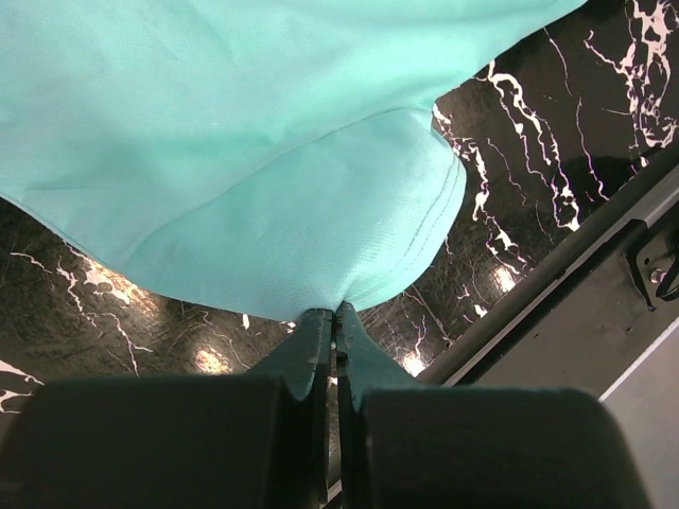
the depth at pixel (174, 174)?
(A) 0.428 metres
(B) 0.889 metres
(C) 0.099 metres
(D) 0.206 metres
D
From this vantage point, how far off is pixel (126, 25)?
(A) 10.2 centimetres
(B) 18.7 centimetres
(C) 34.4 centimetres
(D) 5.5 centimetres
B
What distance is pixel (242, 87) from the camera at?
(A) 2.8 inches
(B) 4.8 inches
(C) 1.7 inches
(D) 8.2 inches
D
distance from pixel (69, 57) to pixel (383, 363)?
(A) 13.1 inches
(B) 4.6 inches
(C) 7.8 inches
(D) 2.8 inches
C
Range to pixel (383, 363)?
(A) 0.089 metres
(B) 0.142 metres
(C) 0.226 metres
A
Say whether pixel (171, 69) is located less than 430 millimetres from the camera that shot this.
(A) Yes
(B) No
A
